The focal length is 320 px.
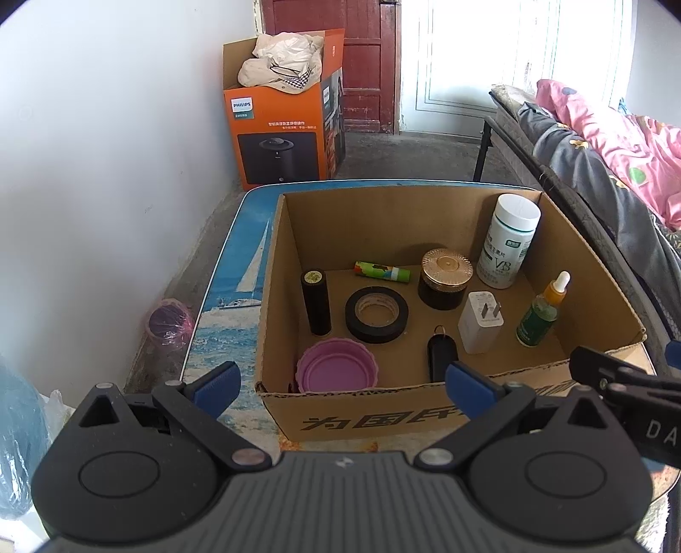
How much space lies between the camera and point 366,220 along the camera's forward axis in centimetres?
34.6

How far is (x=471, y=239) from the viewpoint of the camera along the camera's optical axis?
0.37 metres

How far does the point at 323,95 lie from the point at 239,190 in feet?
2.13

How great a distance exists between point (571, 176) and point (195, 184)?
50.99 inches

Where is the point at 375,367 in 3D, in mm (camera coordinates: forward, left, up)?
(276, -30, -67)

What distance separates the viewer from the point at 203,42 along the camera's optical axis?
950 mm

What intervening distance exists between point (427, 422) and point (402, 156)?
5.650 ft

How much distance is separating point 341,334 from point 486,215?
221mm

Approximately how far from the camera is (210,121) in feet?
3.89

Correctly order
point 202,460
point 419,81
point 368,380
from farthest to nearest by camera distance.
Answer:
point 419,81
point 368,380
point 202,460

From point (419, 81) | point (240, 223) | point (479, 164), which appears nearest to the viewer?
point (240, 223)

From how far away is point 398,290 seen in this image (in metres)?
0.37

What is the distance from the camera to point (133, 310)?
852 millimetres

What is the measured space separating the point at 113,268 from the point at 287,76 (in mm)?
938

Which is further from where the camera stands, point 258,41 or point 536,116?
point 258,41

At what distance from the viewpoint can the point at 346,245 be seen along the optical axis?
369mm

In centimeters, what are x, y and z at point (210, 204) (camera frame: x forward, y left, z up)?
(130.0, 58.9, 38.9)

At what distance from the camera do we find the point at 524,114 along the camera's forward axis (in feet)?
2.55

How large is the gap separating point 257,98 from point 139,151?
0.55 metres

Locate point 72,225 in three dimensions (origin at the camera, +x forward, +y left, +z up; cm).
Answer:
(57.1, 67.9, 16.7)

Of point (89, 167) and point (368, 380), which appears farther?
point (89, 167)

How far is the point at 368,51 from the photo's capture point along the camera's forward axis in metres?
1.52

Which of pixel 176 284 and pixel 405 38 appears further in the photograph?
pixel 405 38
